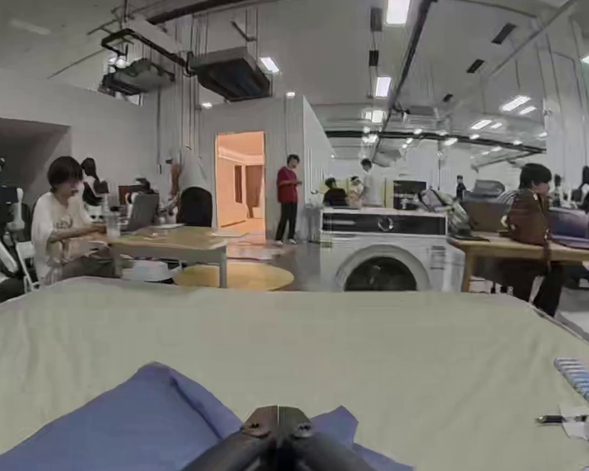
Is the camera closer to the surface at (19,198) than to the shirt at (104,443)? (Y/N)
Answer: N
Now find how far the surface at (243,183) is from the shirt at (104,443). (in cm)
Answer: approximately 666.8 centimeters
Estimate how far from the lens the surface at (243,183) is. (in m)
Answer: approximately 6.764 meters
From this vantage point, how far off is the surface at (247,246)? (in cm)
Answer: approximately 559.1 centimeters
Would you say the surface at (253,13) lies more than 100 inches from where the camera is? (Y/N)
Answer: Y
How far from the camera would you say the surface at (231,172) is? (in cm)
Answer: approximately 673.3 centimeters
